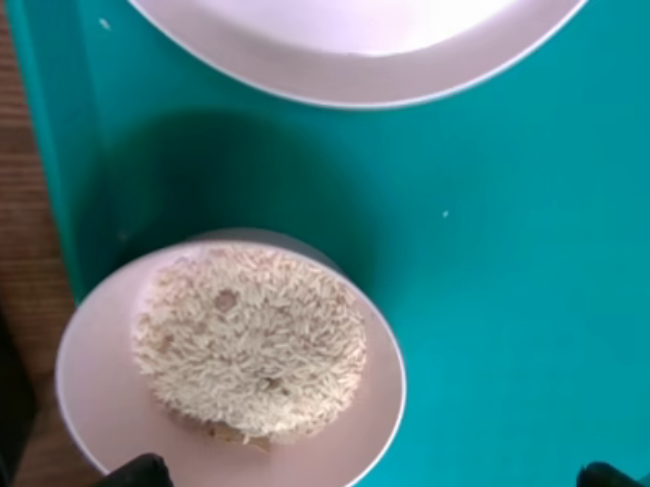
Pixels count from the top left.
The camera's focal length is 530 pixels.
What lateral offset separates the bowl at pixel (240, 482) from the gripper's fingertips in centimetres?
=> Left by 5.5 centimeters.
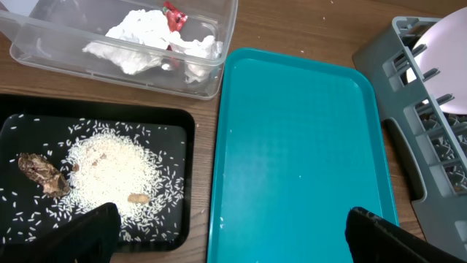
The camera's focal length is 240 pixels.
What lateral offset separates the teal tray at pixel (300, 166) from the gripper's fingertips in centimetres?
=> Right by 11.0 centimeters.
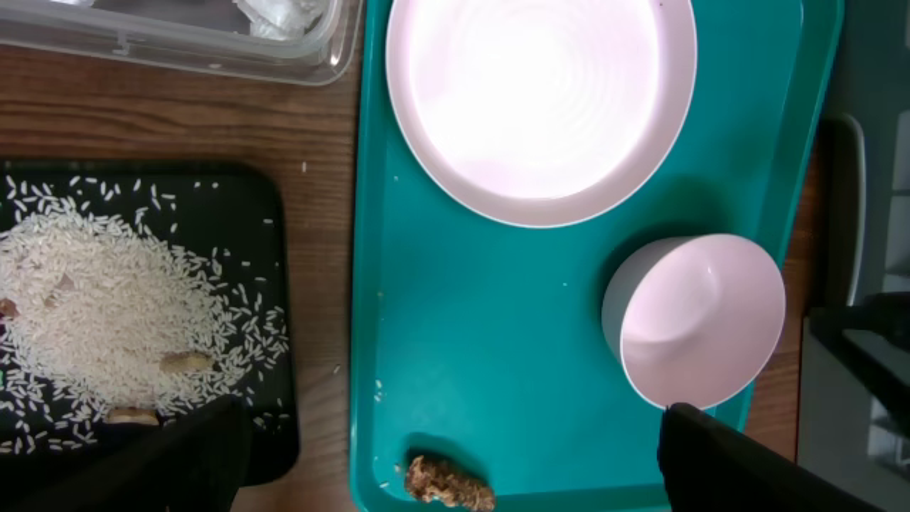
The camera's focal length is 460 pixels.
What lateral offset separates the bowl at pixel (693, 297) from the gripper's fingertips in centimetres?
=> Right by 17.1 centimeters.
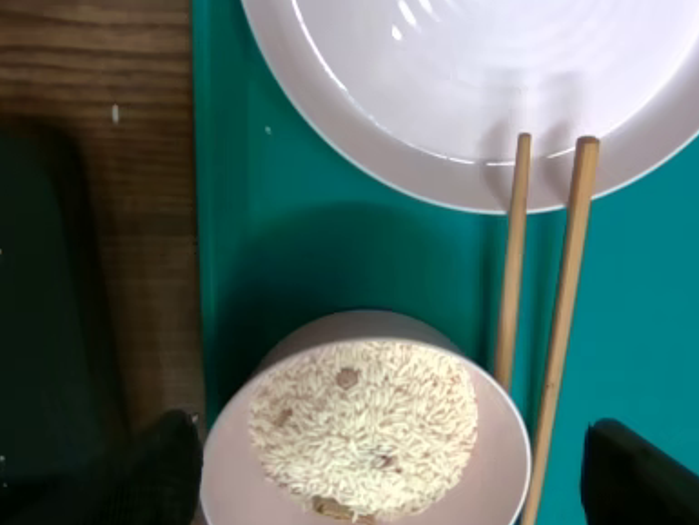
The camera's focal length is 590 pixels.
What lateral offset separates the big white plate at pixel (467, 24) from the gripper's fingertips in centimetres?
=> Right by 2.6 centimeters.
